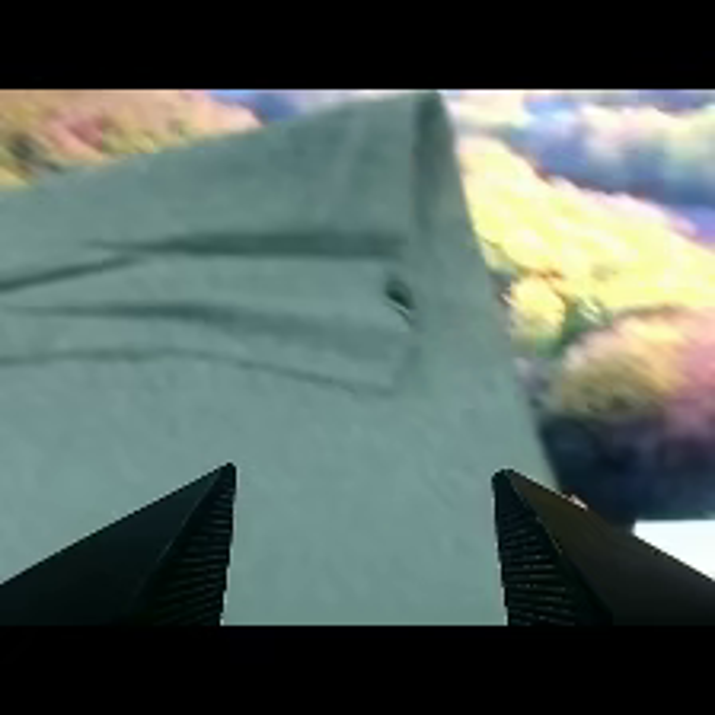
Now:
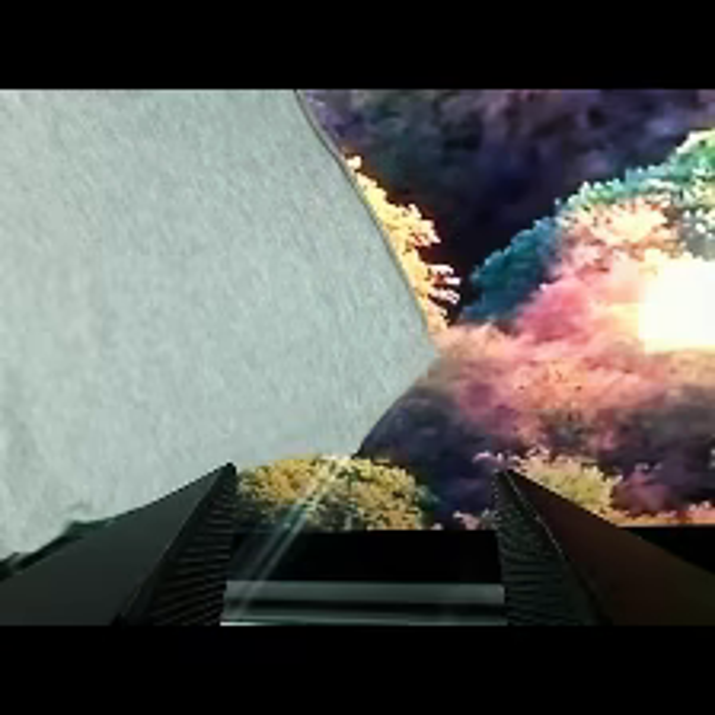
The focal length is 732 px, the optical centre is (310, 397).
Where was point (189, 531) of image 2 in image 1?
on the gripper
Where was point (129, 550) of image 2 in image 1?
on the gripper
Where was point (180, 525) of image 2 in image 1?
on the gripper
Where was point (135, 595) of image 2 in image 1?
on the gripper
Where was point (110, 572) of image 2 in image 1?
on the gripper
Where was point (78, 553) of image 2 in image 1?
on the gripper
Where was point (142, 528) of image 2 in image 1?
on the gripper
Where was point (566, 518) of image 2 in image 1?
on the gripper
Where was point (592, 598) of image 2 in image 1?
on the gripper
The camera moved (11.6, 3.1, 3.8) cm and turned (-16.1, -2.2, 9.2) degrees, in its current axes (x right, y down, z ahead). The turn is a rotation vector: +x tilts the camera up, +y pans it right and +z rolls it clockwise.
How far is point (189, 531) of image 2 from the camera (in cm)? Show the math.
Match in image 1: it moves with the camera, so can't triangulate
Depth by eye: about 14.9 cm
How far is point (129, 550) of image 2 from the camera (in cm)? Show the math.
Match in image 1: it moves with the camera, so can't triangulate
Depth by eye: about 13.1 cm
